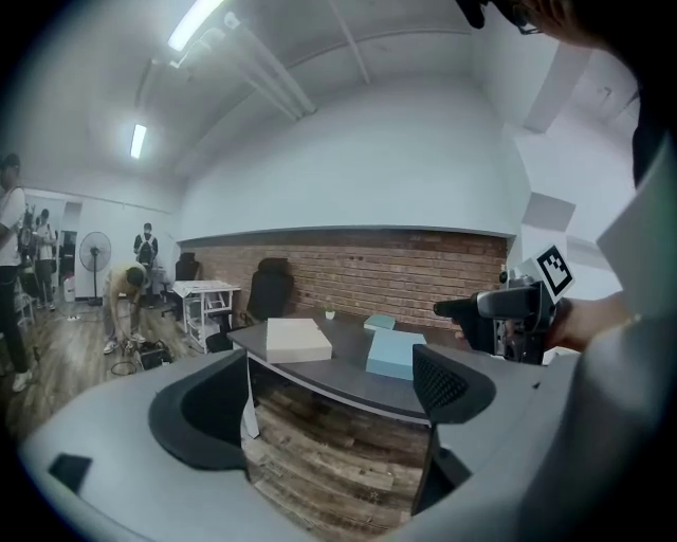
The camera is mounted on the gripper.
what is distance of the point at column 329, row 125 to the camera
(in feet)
4.1 feet
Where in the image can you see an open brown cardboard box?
Not in the image
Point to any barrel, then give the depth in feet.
Barrel not visible
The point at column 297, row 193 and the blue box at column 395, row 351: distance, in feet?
4.6 feet
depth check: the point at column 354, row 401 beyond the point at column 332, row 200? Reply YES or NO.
NO
